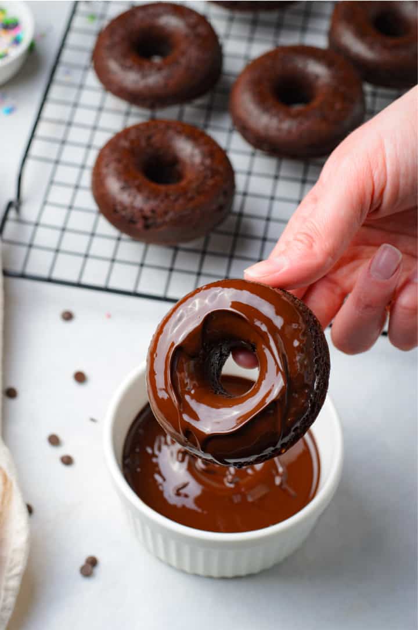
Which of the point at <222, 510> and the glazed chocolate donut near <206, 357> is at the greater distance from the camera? The point at <222, 510>, I'd say.
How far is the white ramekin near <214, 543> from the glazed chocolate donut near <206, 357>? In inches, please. Roughly 3.6 inches in a straight line.
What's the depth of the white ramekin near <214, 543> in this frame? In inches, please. The depth is 19.2 inches.
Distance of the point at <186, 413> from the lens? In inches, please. 16.9 inches, roughly.
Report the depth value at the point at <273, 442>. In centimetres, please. That's 42.7 centimetres.
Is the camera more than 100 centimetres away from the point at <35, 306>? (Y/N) N
